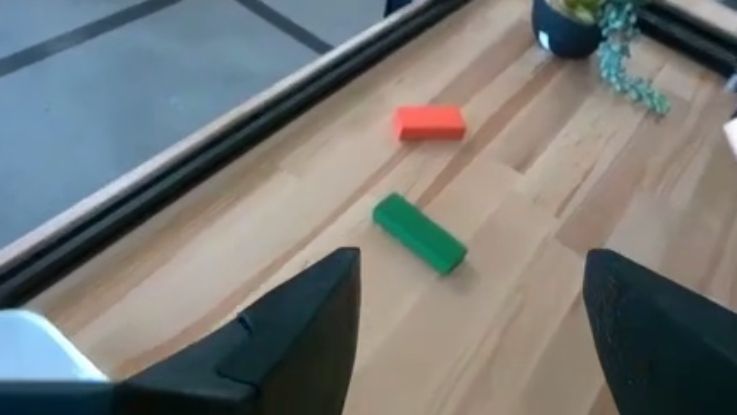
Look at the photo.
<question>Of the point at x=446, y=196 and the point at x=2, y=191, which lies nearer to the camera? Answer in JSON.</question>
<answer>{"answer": "point at x=446, y=196"}</answer>
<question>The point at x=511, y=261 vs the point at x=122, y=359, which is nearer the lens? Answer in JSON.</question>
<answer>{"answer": "point at x=122, y=359"}</answer>
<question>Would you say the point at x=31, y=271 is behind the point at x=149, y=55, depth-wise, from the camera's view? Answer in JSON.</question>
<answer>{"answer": false}</answer>
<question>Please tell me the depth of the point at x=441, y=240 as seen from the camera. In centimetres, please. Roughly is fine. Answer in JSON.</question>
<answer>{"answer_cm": 41}</answer>
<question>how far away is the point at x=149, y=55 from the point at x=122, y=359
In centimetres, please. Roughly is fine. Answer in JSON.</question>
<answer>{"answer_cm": 168}</answer>
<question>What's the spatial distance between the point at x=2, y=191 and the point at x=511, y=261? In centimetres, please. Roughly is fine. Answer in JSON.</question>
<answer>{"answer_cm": 143}</answer>
